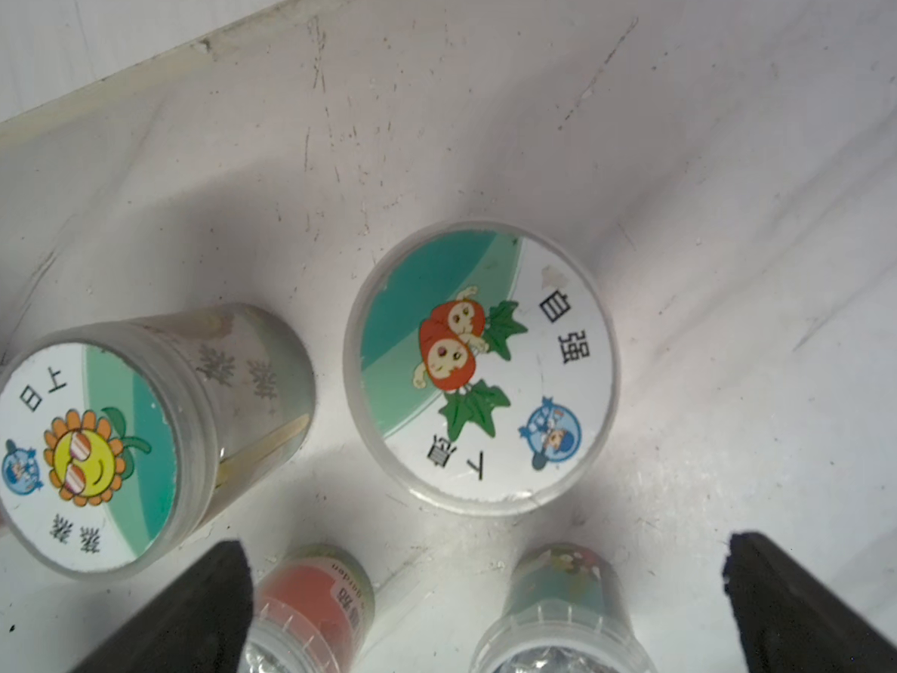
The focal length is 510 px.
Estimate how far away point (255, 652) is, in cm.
19.5
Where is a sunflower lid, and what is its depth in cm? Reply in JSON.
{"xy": [82, 441], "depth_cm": 17.5}
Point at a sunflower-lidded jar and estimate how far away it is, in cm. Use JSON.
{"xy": [148, 415], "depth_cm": 17.0}
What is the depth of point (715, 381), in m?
0.22
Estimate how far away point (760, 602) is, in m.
0.09
